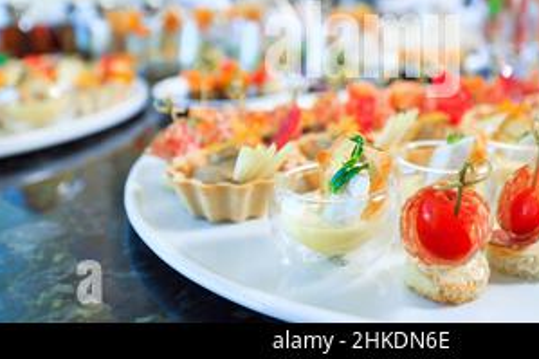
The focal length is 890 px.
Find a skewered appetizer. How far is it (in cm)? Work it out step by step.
Pixel: (529, 222)
Edge pixels: (525, 278), (536, 121)
Apparent span = sqrt((536 - 525)**2 + (278 - 121)**2) = 157 px
Actual span ~ 7.2 cm
Depth = focal length * actual span / apparent span = 890 * 7.2 / 157 = 40.8 cm
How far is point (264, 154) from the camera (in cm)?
46.4
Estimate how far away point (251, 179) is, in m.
0.467
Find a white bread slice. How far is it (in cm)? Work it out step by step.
Pixel: (447, 280)
Edge pixels: (404, 280), (487, 280)
Apparent span = 487 - 404 = 83 px
Actual span ~ 3.6 cm
Depth = focal length * actual span / apparent span = 890 * 3.6 / 83 = 38.6 cm
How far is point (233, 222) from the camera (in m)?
0.463
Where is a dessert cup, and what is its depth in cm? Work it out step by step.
Pixel: (328, 220)
Edge pixels: (273, 206), (393, 235)
Apparent span = sqrt((393 - 273)**2 + (235 - 206)**2) = 123 px
Actual span ~ 5.7 cm
Depth = focal length * actual span / apparent span = 890 * 5.7 / 123 = 41.2 cm
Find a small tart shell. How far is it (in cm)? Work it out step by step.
Pixel: (220, 197)
Edge pixels: (172, 186), (267, 206)
Apparent span = sqrt((267 - 172)**2 + (206 - 186)**2) = 97 px
Actual span ~ 5.1 cm
Depth = focal length * actual span / apparent span = 890 * 5.1 / 97 = 46.8 cm
